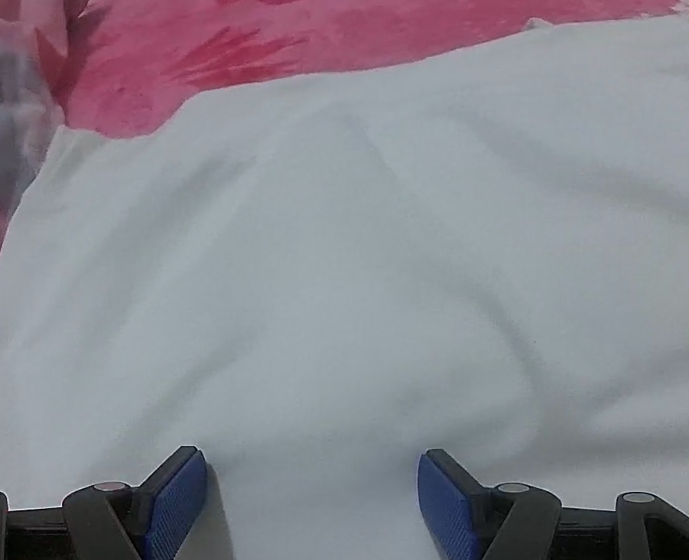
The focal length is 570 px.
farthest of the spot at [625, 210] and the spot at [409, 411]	the spot at [625, 210]
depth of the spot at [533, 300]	18 centimeters
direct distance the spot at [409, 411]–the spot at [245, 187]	14 centimeters
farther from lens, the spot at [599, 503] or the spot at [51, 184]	the spot at [51, 184]
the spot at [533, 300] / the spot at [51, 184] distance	25 centimeters
